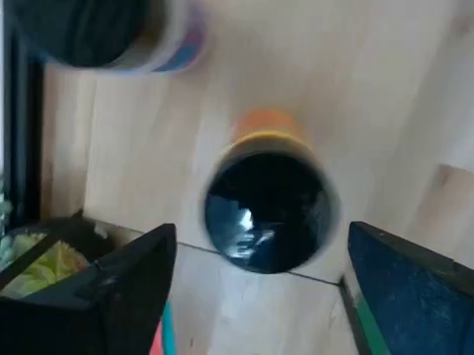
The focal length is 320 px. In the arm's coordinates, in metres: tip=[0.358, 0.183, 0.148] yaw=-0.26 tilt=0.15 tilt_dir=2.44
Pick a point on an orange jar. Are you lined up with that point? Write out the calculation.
Orange jar: at (269, 211)
Spot straight below the gripper: (261, 231)
Offset right in the image: about 0.002 m
Offset up in the image: about 0.007 m
Image right, in the arm's axes = (cos(yaw), sin(yaw)) = (cos(-0.26), sin(-0.26)) = (0.966, -0.257)
Image up, in the arm's axes = (-sin(yaw), cos(yaw)) = (0.257, 0.966)
Move = offset right * image right + offset up * image up = 0.002 * (0.966, -0.257) + 0.007 * (0.257, 0.966) = (0.004, 0.006) m
New position = tip + move = (0.358, 0.183) + (0.004, 0.006) = (0.362, 0.189) m
Length of the move = sqrt(0.004^2 + 0.006^2) = 0.007 m
Lined up (within 0.02 m)? 0.007 < 0.02, so yes
